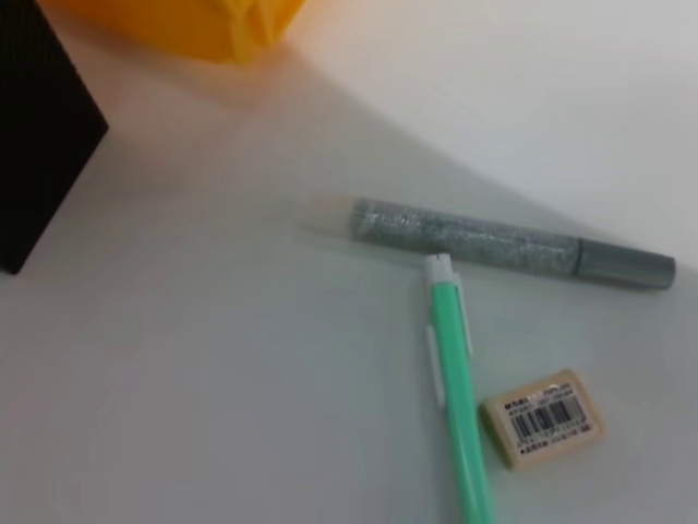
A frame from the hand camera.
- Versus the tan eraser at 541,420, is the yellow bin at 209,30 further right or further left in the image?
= left
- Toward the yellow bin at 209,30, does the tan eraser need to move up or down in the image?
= up
